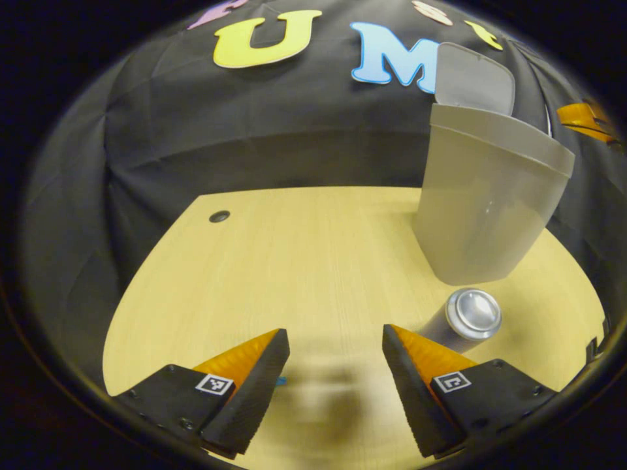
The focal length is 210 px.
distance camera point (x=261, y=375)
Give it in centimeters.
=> 8.8 cm
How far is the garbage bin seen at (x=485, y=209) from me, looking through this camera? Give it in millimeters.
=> 193 mm
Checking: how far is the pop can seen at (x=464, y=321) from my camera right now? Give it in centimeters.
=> 12.5 cm
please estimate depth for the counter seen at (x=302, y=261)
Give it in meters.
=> 0.357 m
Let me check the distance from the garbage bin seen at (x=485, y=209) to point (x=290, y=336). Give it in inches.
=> 12.2 in
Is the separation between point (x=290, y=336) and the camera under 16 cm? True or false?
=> false
